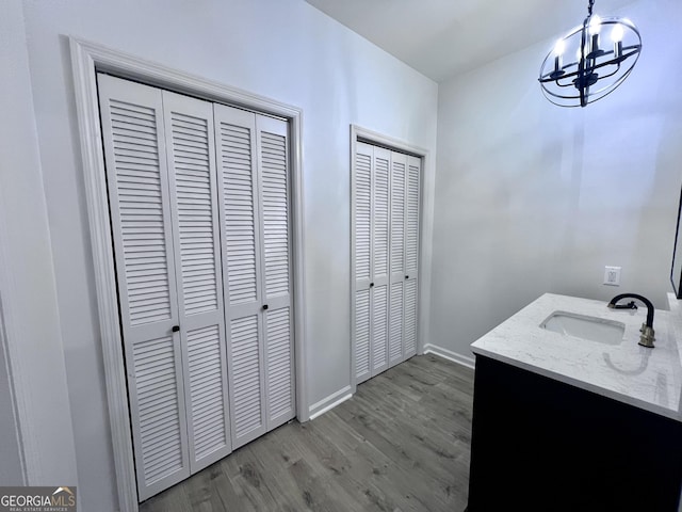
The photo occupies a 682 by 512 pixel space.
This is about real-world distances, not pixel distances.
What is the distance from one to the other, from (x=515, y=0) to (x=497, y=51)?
572 millimetres

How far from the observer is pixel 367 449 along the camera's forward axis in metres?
1.65

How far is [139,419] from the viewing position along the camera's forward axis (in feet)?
4.18

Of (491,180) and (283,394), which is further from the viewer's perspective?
(491,180)

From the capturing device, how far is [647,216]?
66.2 inches

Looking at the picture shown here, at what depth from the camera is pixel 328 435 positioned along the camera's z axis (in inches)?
69.4

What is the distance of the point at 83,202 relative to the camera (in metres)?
1.07

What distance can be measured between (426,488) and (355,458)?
1.37ft

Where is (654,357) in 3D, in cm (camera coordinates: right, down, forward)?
(125, 41, 104)

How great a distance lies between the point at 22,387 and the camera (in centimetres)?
78

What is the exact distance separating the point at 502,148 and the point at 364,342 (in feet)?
6.80

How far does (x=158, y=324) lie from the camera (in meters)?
1.29

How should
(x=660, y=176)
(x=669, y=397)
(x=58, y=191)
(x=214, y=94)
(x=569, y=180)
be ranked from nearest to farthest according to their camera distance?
(x=669, y=397) < (x=58, y=191) < (x=214, y=94) < (x=660, y=176) < (x=569, y=180)

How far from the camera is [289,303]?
1791 mm

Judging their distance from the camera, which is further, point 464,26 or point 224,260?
point 464,26

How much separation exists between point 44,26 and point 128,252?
87cm

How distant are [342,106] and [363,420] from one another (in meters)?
2.29

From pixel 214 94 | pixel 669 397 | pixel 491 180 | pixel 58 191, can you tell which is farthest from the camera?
pixel 491 180

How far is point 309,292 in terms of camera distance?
72.6 inches

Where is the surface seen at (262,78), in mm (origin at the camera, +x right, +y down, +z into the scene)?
(-450, -1020, 1501)

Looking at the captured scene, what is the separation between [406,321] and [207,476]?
196cm

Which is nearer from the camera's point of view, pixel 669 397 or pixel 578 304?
pixel 669 397

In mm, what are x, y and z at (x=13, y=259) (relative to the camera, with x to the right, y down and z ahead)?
(-1061, 12, 845)
